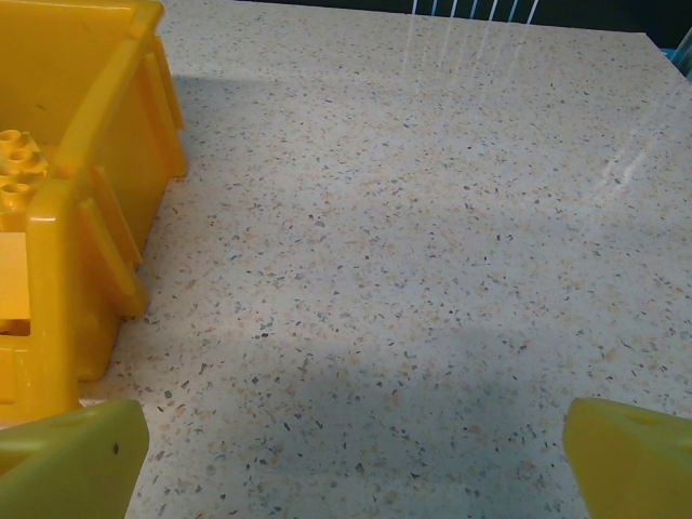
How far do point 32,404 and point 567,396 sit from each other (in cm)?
19.0

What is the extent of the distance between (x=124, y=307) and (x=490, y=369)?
153mm

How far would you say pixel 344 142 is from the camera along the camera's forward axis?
26.8 cm

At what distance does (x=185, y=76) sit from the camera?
304 millimetres

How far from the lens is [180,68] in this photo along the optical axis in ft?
1.019

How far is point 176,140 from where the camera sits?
21.7 centimetres

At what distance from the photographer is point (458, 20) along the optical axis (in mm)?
395

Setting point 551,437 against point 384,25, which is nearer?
point 551,437

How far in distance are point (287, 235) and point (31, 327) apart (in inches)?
4.63

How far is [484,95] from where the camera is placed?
1.027 ft

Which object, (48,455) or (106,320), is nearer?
(48,455)

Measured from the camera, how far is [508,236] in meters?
0.226

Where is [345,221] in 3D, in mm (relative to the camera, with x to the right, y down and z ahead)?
(-1, -23, 225)

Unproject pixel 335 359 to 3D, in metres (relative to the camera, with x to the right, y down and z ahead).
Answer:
(-0.005, 0.040, 0.176)

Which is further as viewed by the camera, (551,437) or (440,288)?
(440,288)

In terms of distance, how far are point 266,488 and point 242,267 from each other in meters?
0.097

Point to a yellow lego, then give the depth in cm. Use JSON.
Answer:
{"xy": [16, 162], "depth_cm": 17.1}

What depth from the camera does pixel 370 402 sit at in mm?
166

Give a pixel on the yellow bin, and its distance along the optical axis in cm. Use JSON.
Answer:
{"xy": [98, 216], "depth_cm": 13.3}
